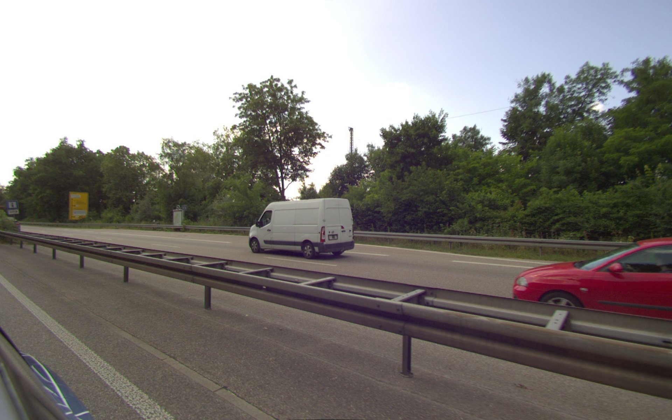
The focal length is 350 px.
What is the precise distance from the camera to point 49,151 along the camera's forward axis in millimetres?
70091

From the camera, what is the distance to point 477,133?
131ft

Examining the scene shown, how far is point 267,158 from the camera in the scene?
90.0 ft

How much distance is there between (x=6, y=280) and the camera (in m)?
8.60

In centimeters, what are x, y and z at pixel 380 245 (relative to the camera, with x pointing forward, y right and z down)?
(1396, 200, 144)

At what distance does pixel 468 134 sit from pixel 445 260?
1228 inches

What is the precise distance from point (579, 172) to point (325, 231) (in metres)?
22.0

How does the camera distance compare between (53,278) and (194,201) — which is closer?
(53,278)

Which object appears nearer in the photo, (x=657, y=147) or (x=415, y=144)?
(x=657, y=147)

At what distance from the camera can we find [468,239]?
16371mm

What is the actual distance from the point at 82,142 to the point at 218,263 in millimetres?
77728

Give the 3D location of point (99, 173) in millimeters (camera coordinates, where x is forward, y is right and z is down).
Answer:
(71314, -47160, -6974)

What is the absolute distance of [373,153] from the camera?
5228 cm

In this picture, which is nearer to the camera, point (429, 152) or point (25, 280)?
point (25, 280)

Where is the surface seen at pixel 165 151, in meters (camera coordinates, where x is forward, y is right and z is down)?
(46.52, -22.04, -7.45)

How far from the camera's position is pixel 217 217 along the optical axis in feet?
133

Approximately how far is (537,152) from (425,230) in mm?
16895

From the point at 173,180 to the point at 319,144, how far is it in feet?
89.2

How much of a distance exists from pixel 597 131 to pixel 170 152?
1842 inches

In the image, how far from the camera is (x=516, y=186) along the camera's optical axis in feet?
90.0

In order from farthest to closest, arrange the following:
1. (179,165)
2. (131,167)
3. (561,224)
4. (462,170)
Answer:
(131,167) > (179,165) > (462,170) > (561,224)

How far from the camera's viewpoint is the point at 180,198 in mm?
47502

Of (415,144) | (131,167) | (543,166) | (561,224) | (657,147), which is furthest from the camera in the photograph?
(131,167)
